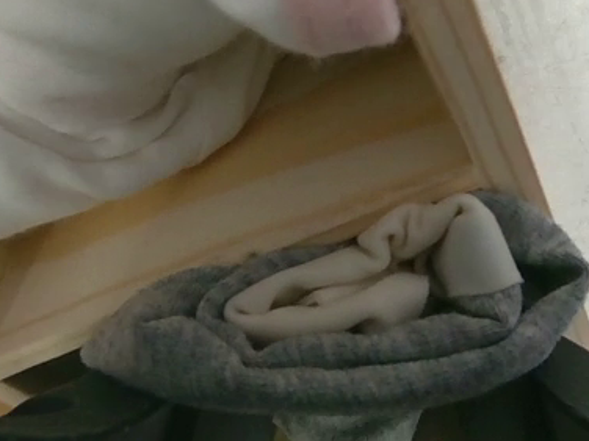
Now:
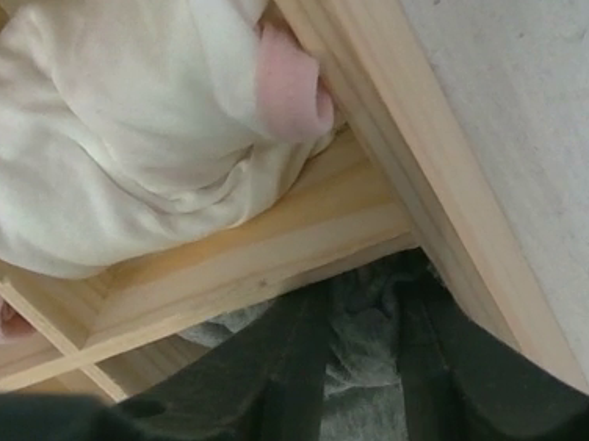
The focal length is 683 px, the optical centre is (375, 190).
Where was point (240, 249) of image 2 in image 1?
moved
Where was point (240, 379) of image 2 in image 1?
on the gripper
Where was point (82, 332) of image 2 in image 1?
moved
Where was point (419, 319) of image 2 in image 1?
on the gripper
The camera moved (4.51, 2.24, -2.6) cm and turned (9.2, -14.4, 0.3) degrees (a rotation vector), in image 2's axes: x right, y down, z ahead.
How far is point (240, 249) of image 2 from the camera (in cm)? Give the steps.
Match in image 1: it moved, so can't triangulate
Depth ≈ 13.1 cm
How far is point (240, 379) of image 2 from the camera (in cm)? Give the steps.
Match in image 1: it moves with the camera, so can't triangulate
Depth ≈ 8.1 cm
